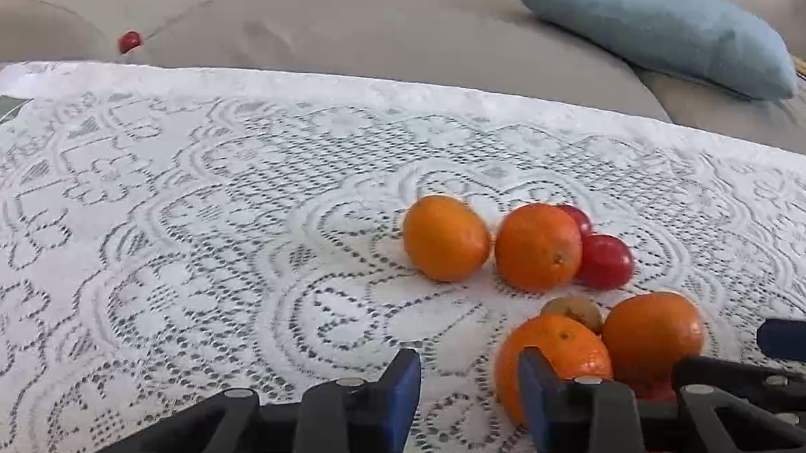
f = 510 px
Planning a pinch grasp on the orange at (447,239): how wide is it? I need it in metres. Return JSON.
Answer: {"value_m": 0.04}
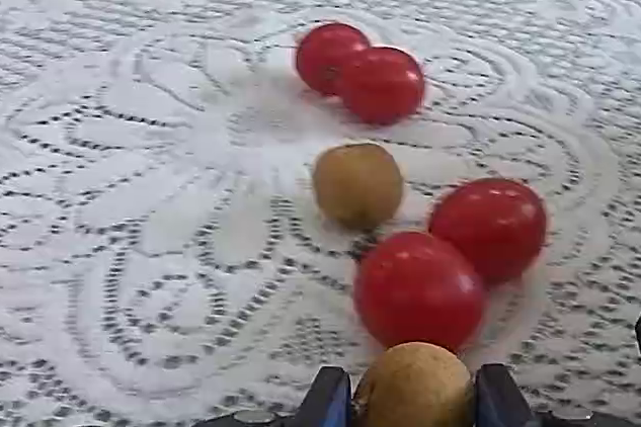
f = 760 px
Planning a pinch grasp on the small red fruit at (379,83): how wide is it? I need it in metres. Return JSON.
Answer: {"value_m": 0.03}
